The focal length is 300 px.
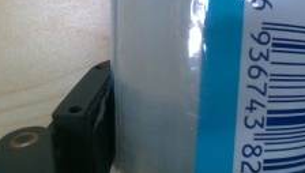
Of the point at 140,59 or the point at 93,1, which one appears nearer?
the point at 140,59

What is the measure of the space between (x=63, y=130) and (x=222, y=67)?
40mm

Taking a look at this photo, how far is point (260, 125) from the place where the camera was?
63 mm

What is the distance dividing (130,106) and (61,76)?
0.05 meters

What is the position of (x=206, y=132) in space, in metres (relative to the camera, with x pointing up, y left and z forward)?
(-0.010, -0.012, 0.064)

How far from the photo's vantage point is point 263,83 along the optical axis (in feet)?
0.20

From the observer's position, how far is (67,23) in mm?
113

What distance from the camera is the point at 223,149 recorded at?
6.4cm

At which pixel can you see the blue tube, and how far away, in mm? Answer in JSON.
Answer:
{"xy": [223, 60], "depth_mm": 60}

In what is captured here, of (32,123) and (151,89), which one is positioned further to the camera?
(32,123)

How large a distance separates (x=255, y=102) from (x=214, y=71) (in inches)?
0.44

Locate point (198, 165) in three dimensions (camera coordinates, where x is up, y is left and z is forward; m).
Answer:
(-0.017, -0.010, 0.066)

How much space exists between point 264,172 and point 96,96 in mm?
45

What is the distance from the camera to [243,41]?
0.06m

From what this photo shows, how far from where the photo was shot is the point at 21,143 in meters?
0.07

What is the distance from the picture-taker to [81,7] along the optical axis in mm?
113

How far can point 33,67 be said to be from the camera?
0.378 feet
